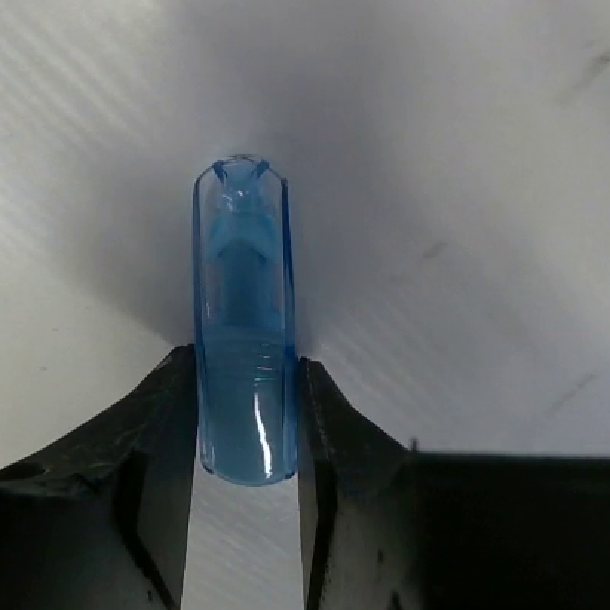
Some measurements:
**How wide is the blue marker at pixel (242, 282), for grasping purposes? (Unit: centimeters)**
2.5 cm.

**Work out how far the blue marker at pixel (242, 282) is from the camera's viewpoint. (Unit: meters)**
0.140 m.

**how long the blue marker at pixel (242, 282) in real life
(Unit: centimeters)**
8.4 cm.

